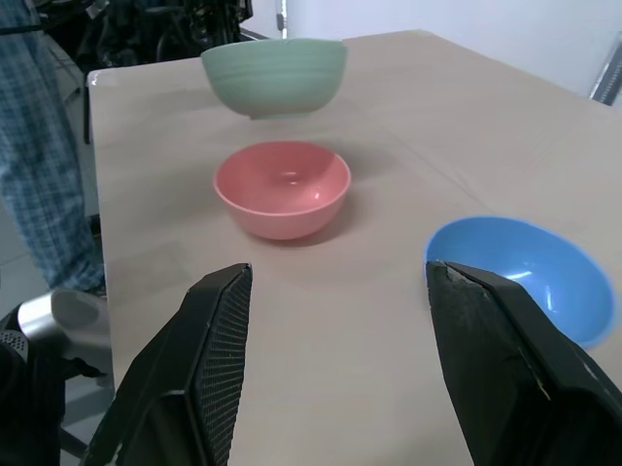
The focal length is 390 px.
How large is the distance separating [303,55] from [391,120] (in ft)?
0.945

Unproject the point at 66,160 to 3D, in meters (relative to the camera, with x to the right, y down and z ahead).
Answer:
(-0.627, -0.191, 1.009)

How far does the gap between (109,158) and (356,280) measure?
0.357 meters

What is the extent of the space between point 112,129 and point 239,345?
1.815 feet

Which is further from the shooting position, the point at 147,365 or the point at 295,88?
the point at 295,88

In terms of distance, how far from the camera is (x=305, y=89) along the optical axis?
0.329m

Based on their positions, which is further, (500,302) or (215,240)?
(215,240)

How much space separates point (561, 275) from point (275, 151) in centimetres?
28.4

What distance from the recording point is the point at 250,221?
1.114 feet

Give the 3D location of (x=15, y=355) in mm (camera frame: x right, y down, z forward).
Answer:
(-272, 116, 359)

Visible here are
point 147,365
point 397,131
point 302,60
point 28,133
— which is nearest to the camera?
point 147,365

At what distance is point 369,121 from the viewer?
565 mm

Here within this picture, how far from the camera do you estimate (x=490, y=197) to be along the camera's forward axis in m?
0.433

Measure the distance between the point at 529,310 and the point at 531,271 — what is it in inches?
11.32

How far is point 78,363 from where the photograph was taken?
0.473 metres

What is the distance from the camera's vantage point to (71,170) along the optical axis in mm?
1033

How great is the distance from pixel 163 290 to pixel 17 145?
33.01 inches

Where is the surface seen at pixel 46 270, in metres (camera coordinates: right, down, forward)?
(-0.766, 0.112, 1.134)

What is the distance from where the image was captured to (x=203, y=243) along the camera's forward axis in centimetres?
36.9

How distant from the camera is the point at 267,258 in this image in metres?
0.353

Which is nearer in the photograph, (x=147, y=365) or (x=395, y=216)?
(x=147, y=365)

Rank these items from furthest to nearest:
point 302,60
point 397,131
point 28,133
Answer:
point 28,133 > point 397,131 > point 302,60

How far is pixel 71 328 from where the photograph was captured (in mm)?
453
